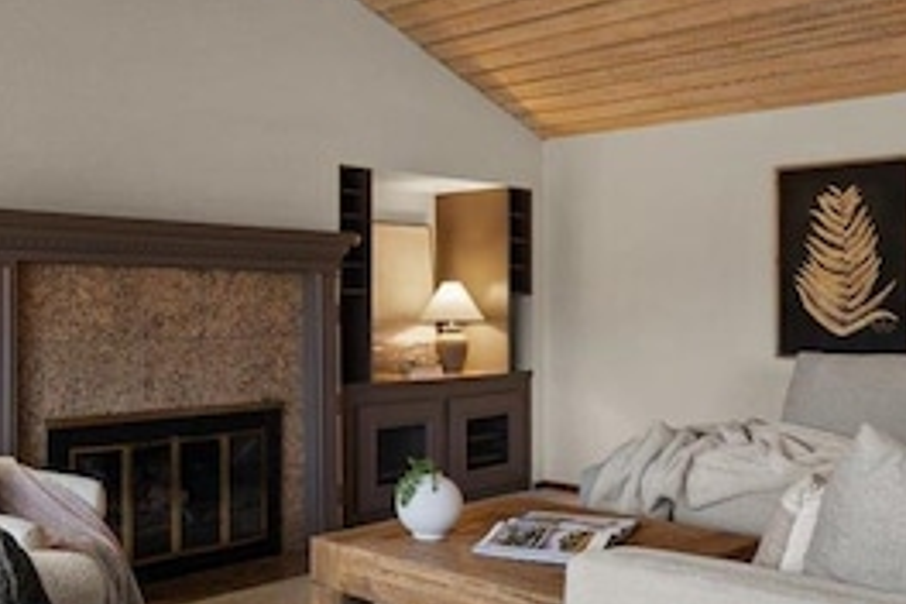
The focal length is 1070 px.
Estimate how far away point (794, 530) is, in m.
2.201
